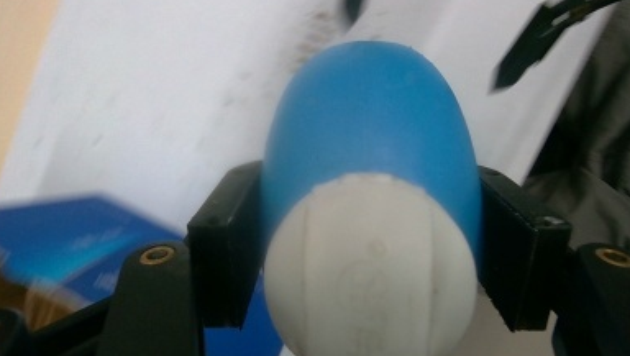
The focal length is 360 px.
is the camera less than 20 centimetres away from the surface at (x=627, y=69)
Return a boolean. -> false
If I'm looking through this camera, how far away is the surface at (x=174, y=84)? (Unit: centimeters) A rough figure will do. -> about 37 centimetres
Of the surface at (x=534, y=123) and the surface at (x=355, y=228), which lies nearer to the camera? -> the surface at (x=355, y=228)
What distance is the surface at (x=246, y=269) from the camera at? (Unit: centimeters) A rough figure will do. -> about 8 centimetres
